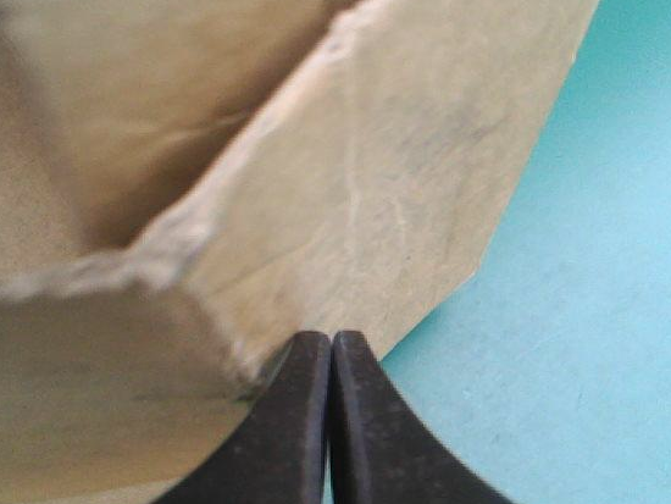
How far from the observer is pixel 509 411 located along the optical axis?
0.259m

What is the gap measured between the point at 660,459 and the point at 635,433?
0.043ft

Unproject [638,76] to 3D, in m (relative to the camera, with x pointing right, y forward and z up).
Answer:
(0.171, 0.341, 0.099)

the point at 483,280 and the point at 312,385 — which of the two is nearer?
the point at 312,385

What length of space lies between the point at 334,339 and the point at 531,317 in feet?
0.608

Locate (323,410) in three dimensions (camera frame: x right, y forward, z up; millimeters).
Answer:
(-2, 94, -24)

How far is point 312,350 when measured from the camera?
0.109 m

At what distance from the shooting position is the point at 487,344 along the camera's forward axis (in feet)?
0.887

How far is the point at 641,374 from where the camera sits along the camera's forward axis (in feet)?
0.887

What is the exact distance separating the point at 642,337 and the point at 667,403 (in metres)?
0.029

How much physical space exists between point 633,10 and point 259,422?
1.237 ft

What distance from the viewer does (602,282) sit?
0.943ft

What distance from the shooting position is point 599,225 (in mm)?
300

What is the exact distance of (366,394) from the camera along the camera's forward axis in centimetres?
9.4

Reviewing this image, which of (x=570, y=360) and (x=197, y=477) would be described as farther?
(x=570, y=360)

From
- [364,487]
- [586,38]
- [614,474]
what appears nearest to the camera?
[364,487]

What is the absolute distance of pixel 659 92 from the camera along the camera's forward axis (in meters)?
0.337

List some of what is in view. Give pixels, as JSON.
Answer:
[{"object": "brown board", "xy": [398, 195]}]
